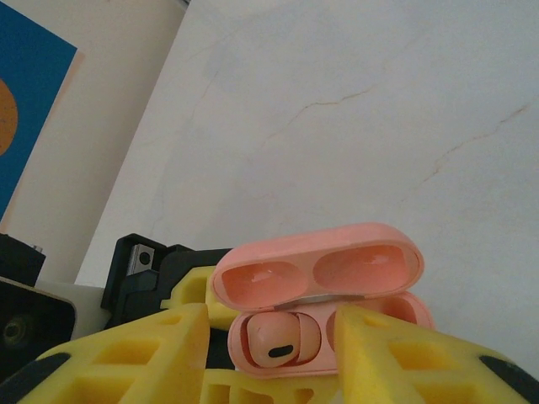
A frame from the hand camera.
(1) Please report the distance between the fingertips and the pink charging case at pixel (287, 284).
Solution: Roughly 11 mm.
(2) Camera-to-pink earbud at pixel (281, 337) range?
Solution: 94 mm from the camera.
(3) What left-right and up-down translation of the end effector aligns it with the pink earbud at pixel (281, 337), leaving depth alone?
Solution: Adjust 3 mm right and 4 mm down.
